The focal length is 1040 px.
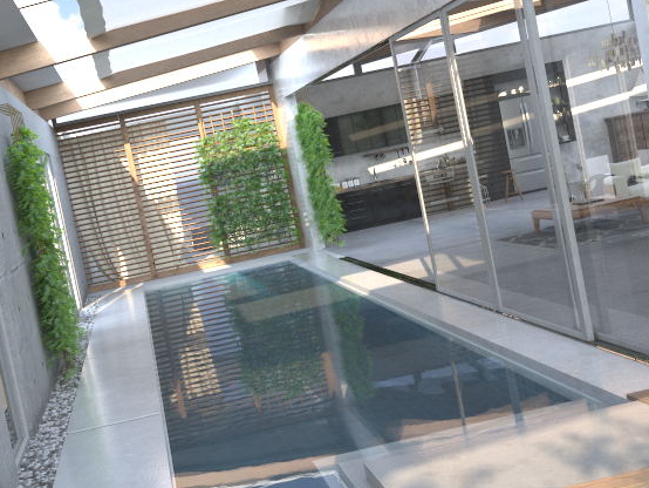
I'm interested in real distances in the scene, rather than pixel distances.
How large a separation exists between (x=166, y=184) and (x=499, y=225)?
35.6 feet

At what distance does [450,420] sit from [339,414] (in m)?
0.92

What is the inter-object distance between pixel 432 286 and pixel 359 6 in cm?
328

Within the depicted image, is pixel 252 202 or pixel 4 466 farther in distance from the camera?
pixel 252 202

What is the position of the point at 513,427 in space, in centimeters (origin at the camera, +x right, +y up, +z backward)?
(109, -107, -619)

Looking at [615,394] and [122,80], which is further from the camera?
[122,80]

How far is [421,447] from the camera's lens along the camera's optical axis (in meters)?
6.12

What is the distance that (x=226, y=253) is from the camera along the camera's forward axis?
1899 cm

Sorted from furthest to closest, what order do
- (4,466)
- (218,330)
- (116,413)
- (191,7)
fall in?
(218,330) → (191,7) → (116,413) → (4,466)

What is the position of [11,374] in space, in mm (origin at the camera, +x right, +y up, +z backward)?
(-2357, -987, -7646)

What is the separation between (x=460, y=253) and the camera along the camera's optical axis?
10.2 metres

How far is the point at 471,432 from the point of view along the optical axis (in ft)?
20.5

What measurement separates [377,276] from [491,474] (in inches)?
325

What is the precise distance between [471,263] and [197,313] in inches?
189

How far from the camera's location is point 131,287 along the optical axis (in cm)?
1821

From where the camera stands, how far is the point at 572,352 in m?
7.50

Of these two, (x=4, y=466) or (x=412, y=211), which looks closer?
(x=4, y=466)

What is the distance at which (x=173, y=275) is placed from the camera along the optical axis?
62.3 ft

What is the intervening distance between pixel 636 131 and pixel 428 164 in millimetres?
4192

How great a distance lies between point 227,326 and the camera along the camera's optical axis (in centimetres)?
1201

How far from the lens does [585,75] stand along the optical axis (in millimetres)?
7049

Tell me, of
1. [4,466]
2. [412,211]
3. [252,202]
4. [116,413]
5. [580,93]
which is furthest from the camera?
[412,211]

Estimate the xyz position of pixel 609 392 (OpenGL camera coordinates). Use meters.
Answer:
(1.68, -0.88, -6.36)
